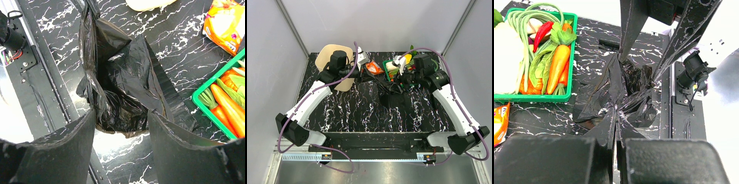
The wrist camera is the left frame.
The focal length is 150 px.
the orange foil snack wrapper at (226, 23) depth along approach from the gripper tips:
12.3 inches
the orange foil snack wrapper at (226, 23) sideways distance from gripper:
10.8 inches right
